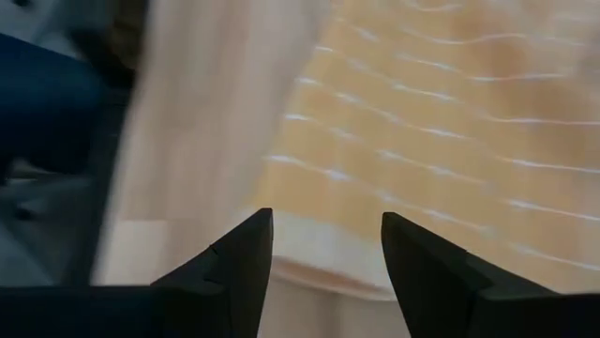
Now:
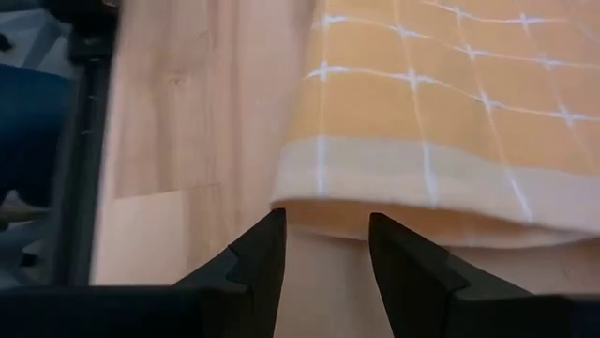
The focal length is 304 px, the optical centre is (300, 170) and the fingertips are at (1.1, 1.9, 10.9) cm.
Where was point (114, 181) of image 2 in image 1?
[125, 205]
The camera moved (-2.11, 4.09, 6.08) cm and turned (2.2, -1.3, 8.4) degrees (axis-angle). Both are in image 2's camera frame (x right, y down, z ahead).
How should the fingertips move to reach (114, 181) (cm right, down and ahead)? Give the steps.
Same point in image 1: (125, 205)
Lens distortion: small
Without the rotation = (125, 205) rotated by (-2.2, 1.3, -8.4) degrees = (141, 241)
Disparity in y = 241 − 181 = 60 px
Pixels from centre = 241 − 170 = 71 px
Depth = (focal length × move down − pixels from centre × move ahead) ÷ disparity = (304 × 4.09 − 71 × 6.08) ÷ 60 = (1243.36 − 431.68) ÷ 60 = 811.68 ÷ 60 = 13.5 cm
Right of the camera = (x − centre x) × depth ÷ focal length = (114 − 300) × 13.5 ÷ 304 = -8.3 cm
Down from the camera = (y − centre y) × depth ÷ focal length = (181 − 170) × 13.5 ÷ 304 = 0.5 cm
Offset = (right, down, depth) − fingertips = (-8.3, 0.5, 13.5) − (1.1, 1.9, 10.9) = (-9.4, -1.4, 2.6) cm
Would the fingertips close on that exact spot? no
